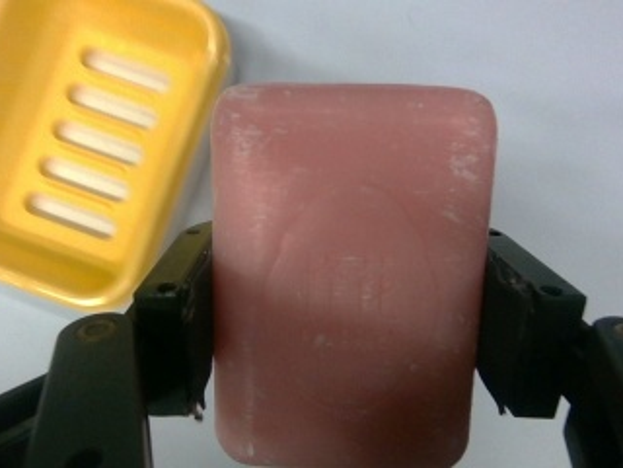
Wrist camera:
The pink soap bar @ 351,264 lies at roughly 6.7 centimeters from the camera.
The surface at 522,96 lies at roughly 20.8 centimeters from the camera.
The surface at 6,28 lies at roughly 16.2 centimeters from the camera.
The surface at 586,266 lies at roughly 20.7 centimeters from the camera.
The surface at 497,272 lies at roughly 7.4 centimeters from the camera.
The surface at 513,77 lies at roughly 20.8 centimeters from the camera.
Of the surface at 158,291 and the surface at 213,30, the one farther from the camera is the surface at 213,30.
